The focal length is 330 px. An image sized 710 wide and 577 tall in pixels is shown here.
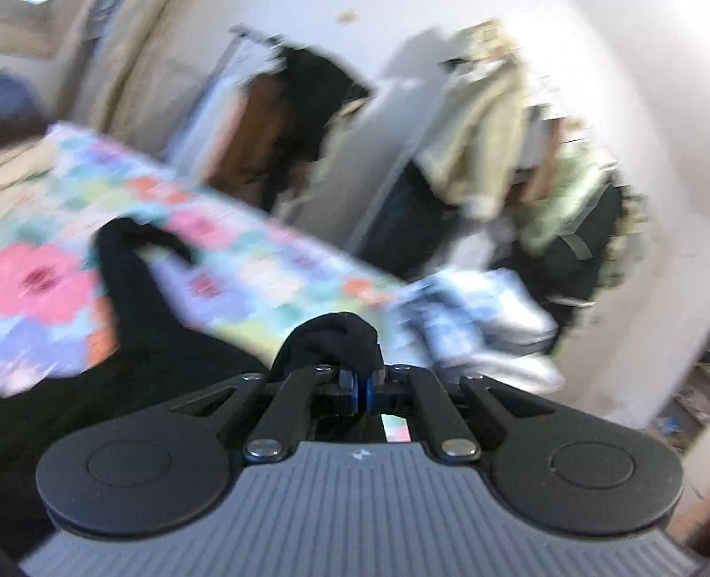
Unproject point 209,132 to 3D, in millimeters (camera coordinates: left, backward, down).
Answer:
(496, -941, -478)

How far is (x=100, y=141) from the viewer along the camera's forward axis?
66.8 cm

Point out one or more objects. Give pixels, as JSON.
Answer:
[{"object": "black garment", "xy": [342, 346]}]

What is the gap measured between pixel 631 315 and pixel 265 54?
132.90 inches

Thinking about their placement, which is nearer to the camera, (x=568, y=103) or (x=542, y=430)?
(x=542, y=430)

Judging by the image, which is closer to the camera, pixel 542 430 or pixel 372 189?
pixel 542 430

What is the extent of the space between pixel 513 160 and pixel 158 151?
4.756ft

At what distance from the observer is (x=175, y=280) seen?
0.421m

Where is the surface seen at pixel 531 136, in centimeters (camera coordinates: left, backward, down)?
(-65.9, -107.4, -54.1)

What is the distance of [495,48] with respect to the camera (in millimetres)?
1056

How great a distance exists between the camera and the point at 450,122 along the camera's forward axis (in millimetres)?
1074

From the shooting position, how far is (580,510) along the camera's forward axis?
3.7 centimetres

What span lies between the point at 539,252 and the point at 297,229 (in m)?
1.077

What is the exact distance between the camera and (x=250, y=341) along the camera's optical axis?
41.6 cm

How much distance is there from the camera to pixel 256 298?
516mm

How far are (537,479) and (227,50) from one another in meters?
1.361

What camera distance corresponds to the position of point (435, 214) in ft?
4.230

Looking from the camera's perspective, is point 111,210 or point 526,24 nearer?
point 111,210
